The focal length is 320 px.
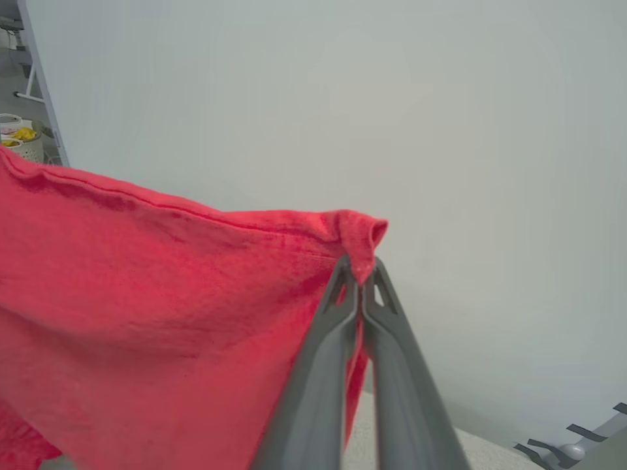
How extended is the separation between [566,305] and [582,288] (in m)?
0.034

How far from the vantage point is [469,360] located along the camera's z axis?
1.729 feet

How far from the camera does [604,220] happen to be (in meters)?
0.342

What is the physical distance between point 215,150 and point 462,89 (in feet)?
1.275

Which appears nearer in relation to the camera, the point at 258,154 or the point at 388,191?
the point at 388,191

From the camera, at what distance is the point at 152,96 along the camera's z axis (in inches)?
21.82

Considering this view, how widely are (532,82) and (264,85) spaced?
334 mm

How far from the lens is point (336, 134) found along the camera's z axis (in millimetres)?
441

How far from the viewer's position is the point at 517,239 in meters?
0.397

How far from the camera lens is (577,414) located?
1.591 ft

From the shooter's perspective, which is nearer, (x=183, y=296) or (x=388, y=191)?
(x=183, y=296)

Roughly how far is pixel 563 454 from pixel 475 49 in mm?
722

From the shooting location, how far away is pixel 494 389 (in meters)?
0.536

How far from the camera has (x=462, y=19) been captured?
0.319 meters

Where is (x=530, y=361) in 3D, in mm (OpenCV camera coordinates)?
(348, 205, 476)

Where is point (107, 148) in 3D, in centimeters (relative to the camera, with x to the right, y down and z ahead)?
(-40.8, -17.2, 67.3)

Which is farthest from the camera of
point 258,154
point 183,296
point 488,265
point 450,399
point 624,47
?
point 450,399

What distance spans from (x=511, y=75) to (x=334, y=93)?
0.209m

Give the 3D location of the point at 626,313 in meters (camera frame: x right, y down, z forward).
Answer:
(0.419, 0.106, 0.377)

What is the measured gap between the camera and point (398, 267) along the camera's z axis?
498 mm

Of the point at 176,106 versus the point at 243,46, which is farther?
the point at 176,106

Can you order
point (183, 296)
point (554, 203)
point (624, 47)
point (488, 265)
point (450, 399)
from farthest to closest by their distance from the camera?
point (450, 399) > point (488, 265) > point (554, 203) > point (624, 47) > point (183, 296)

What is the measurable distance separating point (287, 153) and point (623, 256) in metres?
0.467
